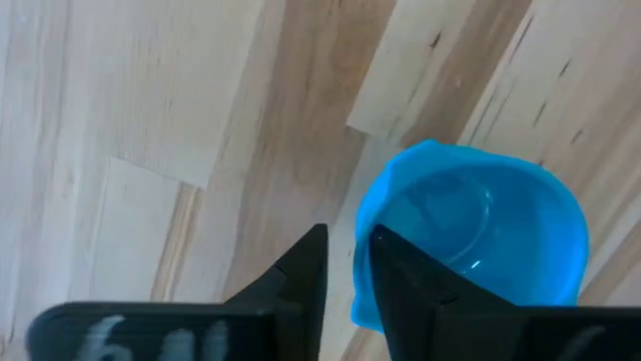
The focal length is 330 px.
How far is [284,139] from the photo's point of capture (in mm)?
133

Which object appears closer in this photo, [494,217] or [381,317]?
[381,317]

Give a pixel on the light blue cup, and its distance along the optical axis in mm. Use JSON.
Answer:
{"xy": [471, 236], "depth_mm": 138}

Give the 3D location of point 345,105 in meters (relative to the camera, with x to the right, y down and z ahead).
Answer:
(0.009, -0.031, 0.128)

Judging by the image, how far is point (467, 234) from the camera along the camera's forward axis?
0.138 meters

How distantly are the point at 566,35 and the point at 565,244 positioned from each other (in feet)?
0.251

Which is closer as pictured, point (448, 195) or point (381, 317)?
point (381, 317)

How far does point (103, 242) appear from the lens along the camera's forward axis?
149 millimetres

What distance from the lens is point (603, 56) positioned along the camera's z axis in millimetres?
121

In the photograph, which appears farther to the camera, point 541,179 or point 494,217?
point 494,217

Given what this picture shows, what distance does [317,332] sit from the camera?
75 mm

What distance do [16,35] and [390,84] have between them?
0.144 meters

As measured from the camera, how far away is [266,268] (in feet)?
0.499

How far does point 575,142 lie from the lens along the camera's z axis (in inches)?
5.15

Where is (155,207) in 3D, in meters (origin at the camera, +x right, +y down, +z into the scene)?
(-0.074, 0.010, 0.144)

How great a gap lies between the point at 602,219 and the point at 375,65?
0.120 metres

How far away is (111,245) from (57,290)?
0.041 m

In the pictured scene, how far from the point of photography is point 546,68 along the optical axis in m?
0.122
